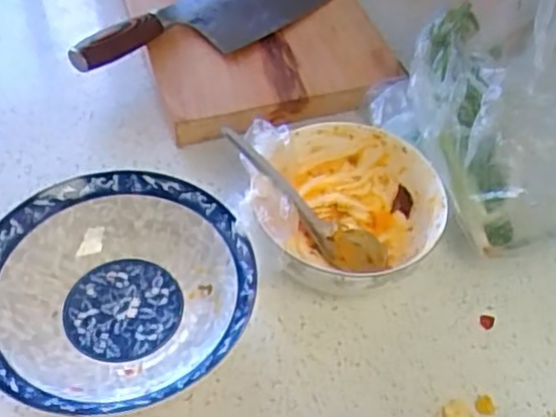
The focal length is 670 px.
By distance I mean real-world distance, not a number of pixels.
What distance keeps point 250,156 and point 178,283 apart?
0.117 m

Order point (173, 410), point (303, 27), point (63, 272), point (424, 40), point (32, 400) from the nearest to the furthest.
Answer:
point (32, 400) < point (173, 410) < point (63, 272) < point (424, 40) < point (303, 27)

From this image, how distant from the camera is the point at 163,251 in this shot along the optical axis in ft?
1.817

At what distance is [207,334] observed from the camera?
499 millimetres

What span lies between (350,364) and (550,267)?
0.205m

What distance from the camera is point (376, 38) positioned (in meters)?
0.712

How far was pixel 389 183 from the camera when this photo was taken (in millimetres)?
593

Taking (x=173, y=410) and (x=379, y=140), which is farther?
(x=379, y=140)

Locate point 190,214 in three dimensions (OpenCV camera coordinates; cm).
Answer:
(-7.0, 0.4, 54.7)

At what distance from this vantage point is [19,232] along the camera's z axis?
0.523 meters

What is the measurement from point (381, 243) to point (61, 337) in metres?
0.270

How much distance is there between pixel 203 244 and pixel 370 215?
6.11 inches

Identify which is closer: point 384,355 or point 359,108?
point 384,355

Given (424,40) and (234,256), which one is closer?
(234,256)

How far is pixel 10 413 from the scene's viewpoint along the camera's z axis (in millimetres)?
483

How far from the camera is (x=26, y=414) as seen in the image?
481 millimetres

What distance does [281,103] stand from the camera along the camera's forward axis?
649 millimetres

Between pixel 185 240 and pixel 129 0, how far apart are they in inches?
15.04

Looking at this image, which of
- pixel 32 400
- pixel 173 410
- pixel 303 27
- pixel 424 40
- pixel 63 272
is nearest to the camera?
pixel 32 400

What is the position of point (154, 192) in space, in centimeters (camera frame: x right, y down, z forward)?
(-10.0, -1.3, 55.5)

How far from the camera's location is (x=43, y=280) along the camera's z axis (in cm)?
52.8

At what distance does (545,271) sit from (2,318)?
0.437m

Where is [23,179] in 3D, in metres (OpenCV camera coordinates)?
(-0.228, -0.026, 0.616)
